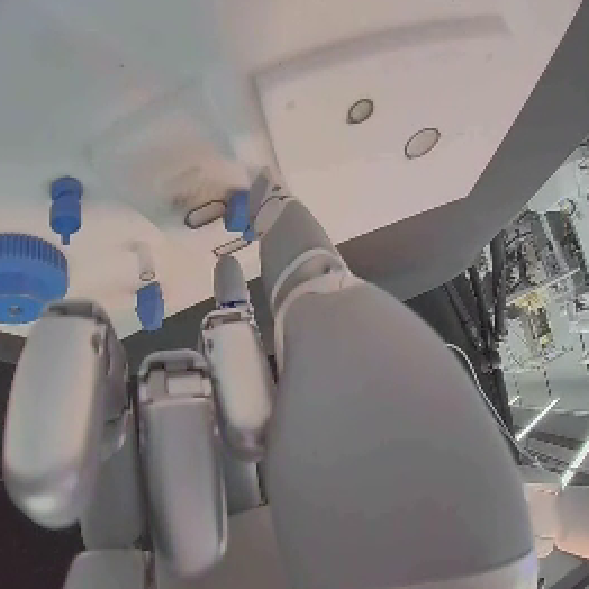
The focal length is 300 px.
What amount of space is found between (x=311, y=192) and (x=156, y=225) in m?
0.085

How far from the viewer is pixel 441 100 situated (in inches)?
4.98

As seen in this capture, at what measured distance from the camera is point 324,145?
0.137m

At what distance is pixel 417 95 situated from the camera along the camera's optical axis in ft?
0.398

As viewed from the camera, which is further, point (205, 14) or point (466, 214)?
point (466, 214)

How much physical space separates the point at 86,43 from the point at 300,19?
0.226 feet

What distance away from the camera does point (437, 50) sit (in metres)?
0.101

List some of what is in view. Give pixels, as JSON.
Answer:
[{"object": "blue gear", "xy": [3, 270]}]

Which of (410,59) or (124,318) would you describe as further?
(124,318)

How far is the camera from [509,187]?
261mm

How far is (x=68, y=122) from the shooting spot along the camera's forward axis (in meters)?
0.086

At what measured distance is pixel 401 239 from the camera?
0.298 metres

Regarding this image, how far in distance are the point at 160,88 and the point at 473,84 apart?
14.0 cm

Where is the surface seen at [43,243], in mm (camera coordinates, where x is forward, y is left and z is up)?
(125, 128, 23)

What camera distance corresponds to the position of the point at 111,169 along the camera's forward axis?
105mm

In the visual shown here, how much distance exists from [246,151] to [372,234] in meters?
0.163

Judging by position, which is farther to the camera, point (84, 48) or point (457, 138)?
point (457, 138)

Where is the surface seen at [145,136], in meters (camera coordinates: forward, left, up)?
(0.101, 0.056, 0.048)
